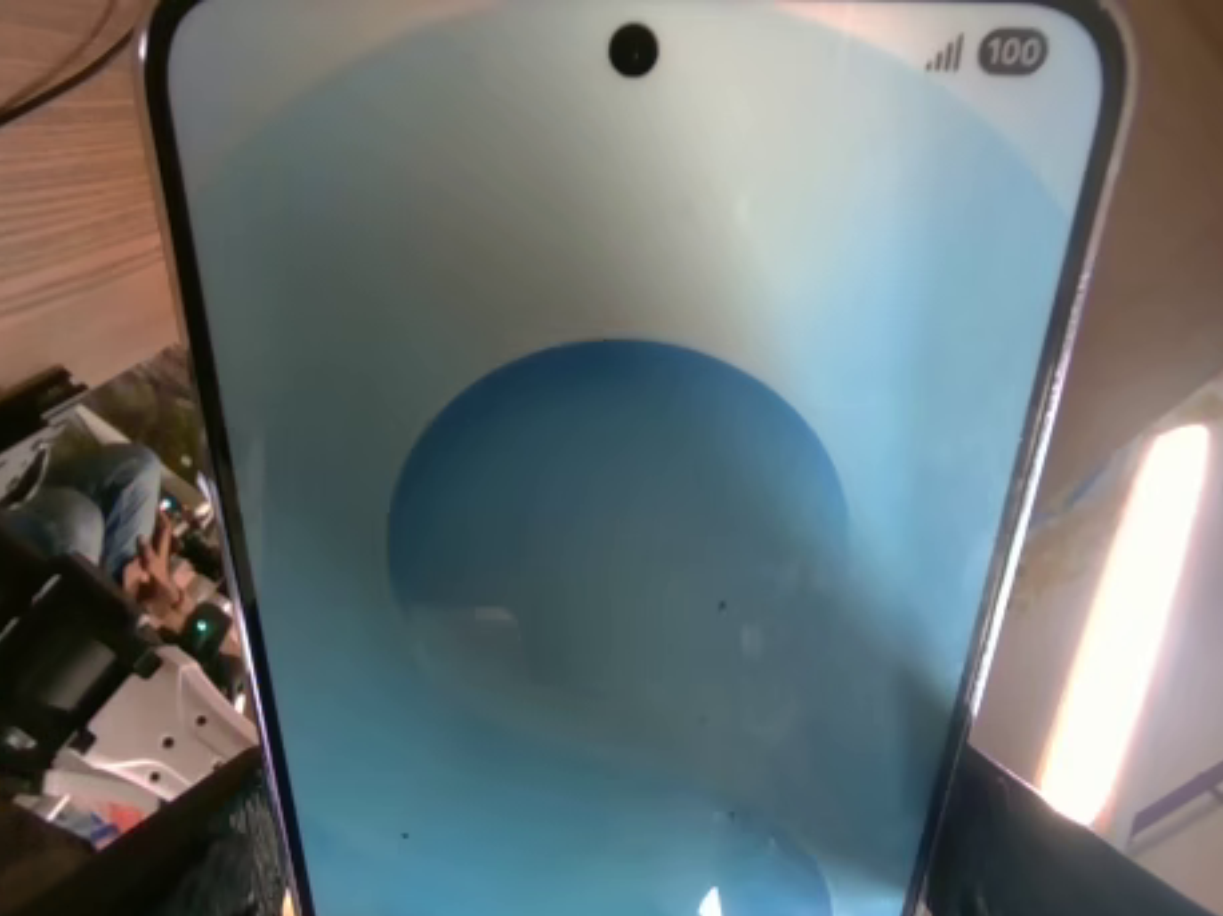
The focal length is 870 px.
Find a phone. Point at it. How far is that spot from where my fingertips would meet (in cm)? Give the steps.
Where the fingertips would meet: pixel (596, 789), depth: about 9.5 cm
Phone: pixel (631, 255), depth: about 6.6 cm
Forward = object depth - fingertip depth = 6.6 - 9.5 = -2.9 cm
Right of the fingertips: about 0.3 cm
Down from the fingertips: about -5.1 cm
Distance = sqrt(forward^2 + right^2 + down^2) = sqrt((-2.9)^2 + 0.3^2 + (-5.1)^2) = 5.9 cm
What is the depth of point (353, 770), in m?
0.08
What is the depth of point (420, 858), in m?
0.09
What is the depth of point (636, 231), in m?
0.07
